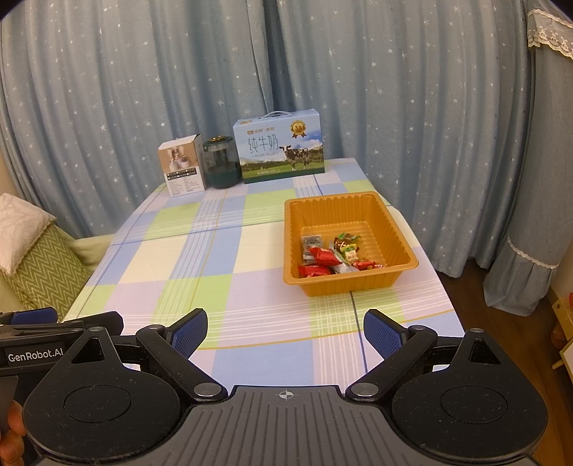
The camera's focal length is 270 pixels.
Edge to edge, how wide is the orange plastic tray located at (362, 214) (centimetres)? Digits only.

21.6

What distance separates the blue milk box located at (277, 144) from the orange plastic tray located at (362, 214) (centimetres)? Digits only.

38.5

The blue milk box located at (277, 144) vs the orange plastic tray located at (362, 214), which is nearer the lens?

orange plastic tray

